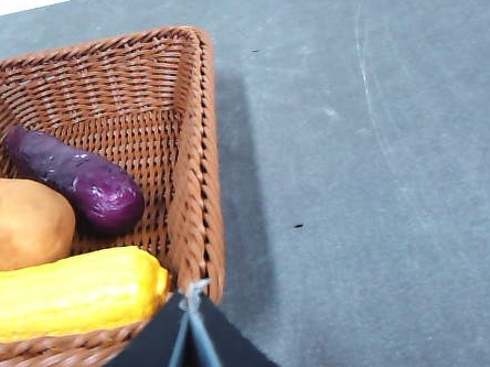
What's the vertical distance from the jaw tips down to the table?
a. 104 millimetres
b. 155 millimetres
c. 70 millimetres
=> a
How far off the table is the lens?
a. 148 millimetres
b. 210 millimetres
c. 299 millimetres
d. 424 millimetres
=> b
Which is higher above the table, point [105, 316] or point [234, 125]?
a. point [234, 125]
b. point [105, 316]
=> b
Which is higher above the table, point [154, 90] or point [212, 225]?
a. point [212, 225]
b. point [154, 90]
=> a
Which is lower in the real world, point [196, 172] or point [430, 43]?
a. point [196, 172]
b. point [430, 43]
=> b
